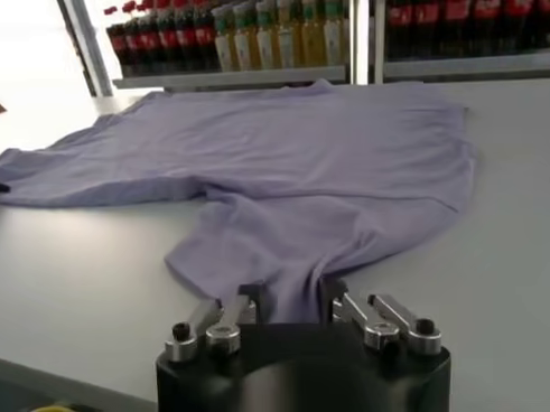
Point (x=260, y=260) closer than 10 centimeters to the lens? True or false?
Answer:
False
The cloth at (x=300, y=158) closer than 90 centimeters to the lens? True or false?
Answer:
True
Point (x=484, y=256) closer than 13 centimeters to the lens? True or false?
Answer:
False
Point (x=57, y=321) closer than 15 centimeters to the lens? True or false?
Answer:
False
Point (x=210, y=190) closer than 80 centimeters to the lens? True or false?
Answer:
True
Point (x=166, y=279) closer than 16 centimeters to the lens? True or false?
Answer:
False
